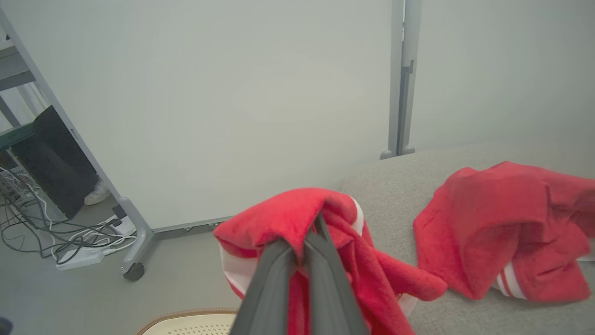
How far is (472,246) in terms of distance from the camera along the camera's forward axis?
0.641 feet

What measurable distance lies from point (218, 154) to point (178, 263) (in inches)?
16.45

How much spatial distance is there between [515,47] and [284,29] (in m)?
0.647

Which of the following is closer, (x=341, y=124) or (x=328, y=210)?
(x=328, y=210)

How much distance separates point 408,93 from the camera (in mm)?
676

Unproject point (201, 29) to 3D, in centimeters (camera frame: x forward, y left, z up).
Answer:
(56.6, 23.5, 34.6)

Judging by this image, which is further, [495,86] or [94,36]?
[495,86]

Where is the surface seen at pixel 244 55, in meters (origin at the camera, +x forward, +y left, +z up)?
(0.602, 0.134, 0.296)

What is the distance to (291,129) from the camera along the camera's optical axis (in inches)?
28.10

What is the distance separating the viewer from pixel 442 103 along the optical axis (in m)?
0.698

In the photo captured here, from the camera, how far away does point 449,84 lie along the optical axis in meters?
0.669

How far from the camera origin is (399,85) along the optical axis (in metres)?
0.667

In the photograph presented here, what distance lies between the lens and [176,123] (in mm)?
682

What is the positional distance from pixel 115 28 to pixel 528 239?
841mm

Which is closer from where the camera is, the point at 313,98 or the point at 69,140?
the point at 313,98

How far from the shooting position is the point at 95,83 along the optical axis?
61.0 cm

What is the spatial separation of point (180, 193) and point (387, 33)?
2.666ft
